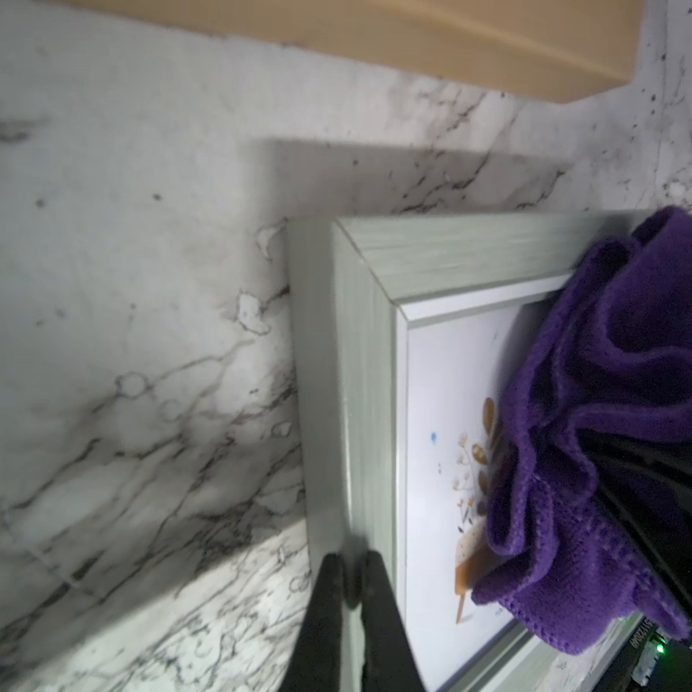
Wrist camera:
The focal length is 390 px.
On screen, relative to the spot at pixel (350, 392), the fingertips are lower.
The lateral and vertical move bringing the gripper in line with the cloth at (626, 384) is 8.0 centimeters right and 3.1 centimeters up.
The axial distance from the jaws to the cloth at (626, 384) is 2.8 centimeters.
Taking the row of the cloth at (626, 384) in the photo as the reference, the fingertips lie below it.
